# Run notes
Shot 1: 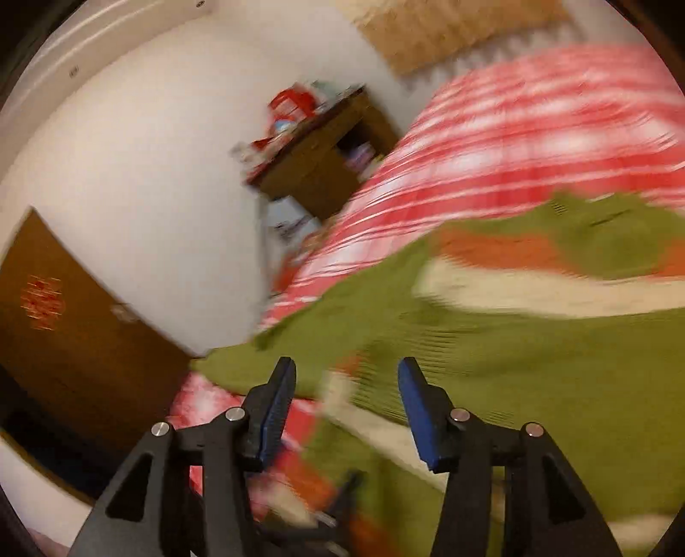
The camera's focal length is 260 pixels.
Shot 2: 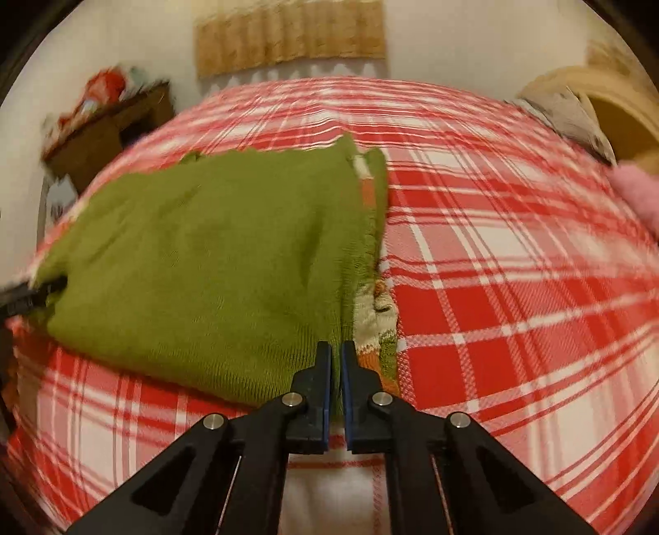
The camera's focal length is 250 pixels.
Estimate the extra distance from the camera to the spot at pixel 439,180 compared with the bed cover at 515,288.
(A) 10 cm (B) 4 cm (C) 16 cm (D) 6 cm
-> (A)
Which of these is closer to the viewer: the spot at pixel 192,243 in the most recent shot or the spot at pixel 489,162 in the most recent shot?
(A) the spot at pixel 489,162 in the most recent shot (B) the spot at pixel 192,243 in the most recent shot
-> (B)
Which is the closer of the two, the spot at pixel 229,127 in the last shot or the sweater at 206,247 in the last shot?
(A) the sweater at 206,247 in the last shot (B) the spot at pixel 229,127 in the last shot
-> (A)
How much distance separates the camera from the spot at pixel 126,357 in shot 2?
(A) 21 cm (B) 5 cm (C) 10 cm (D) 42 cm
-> (C)
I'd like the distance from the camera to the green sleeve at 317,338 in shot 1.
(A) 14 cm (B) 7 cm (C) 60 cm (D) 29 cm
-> (D)
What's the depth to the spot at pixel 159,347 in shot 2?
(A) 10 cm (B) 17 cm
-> (A)
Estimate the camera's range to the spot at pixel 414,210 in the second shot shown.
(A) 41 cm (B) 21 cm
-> (B)
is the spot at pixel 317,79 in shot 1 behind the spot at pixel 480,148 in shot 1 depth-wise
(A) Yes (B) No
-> (A)
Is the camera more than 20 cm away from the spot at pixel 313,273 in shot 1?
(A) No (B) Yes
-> (B)
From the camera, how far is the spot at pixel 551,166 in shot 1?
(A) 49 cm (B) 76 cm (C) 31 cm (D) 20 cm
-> (D)
